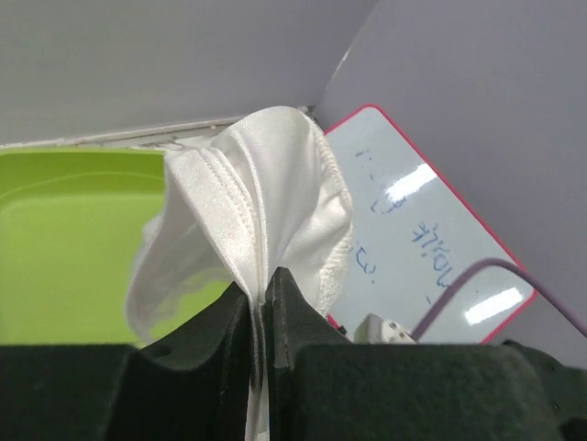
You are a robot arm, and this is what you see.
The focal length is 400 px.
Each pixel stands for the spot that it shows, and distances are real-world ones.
d(the point at (x=426, y=98), the point at (x=442, y=322)) - 414mm
d(the white bra at (x=258, y=197), the point at (x=325, y=336)) - 59mm
d(the point at (x=276, y=333), the point at (x=313, y=320)) - 10mm
d(the point at (x=238, y=129), the point at (x=329, y=86)) - 838mm
depth reading for the white bra at (x=258, y=197) - 128mm
the point at (x=329, y=86) or the point at (x=442, y=322) farther away - The point at (x=329, y=86)
farther item, the point at (x=426, y=98) vs the point at (x=325, y=336) - The point at (x=426, y=98)
